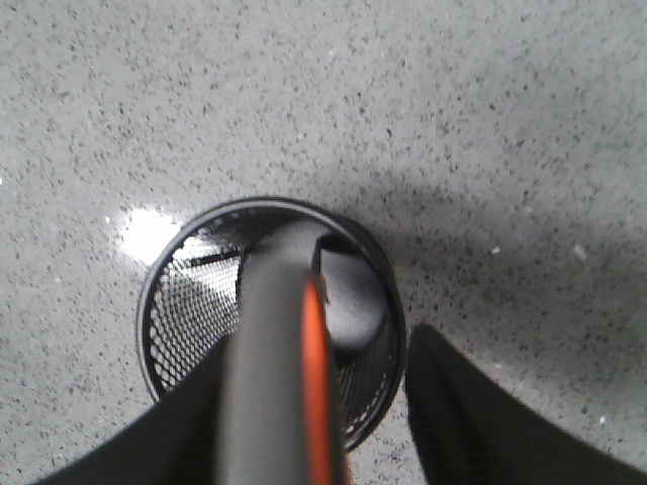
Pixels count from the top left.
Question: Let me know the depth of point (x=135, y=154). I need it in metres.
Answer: roughly 0.268 metres

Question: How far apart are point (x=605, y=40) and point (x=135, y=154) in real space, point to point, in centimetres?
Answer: roughly 24.2 centimetres

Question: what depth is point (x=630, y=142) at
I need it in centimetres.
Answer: roughly 23.5 centimetres

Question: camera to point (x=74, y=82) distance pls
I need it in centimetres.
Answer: roughly 27.3 centimetres

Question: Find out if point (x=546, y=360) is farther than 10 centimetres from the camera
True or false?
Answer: true

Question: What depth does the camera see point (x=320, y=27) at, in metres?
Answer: roughly 0.254 metres

